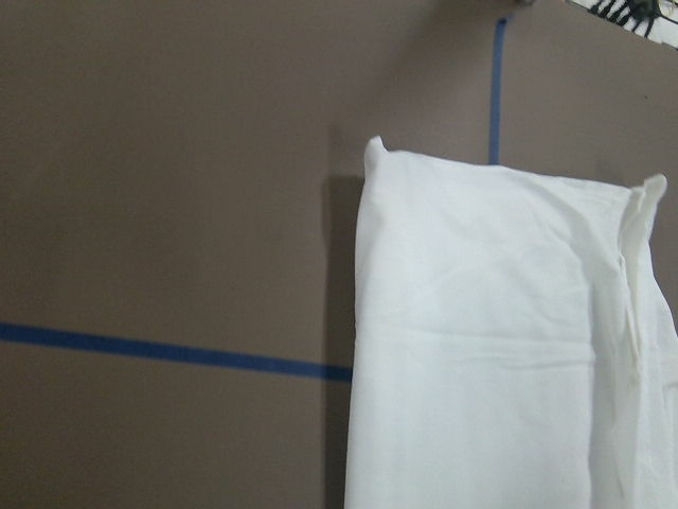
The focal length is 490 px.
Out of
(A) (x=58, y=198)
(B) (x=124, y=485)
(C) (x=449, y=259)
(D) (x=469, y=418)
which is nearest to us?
(B) (x=124, y=485)

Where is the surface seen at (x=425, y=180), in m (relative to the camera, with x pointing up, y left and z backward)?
(0.060, -0.068, -0.389)

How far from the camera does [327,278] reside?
34.8 centimetres

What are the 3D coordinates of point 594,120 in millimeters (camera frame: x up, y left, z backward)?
(133, -247, -476)

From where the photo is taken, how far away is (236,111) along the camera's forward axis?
1.155ft

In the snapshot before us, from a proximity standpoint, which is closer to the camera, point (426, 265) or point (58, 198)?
point (58, 198)

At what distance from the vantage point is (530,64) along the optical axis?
1.521 ft

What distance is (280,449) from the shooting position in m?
0.308

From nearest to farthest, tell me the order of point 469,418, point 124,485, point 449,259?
point 124,485 < point 469,418 < point 449,259

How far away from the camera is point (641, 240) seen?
0.442m

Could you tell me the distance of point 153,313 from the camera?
0.303 metres

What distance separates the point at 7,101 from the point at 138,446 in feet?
0.736

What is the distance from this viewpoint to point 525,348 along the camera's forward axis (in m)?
0.390

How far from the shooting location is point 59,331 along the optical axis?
0.283m

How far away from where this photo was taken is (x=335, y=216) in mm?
360

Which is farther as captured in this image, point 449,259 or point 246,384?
point 449,259

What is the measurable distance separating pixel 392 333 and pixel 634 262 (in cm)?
25.5

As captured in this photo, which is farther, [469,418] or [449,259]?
[449,259]

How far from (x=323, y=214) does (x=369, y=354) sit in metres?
0.105

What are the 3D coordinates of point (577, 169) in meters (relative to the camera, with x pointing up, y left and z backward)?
(0.081, -0.220, -0.454)

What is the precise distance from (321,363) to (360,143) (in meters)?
0.169

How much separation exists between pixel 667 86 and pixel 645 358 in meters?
0.302

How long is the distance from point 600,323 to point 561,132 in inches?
7.01
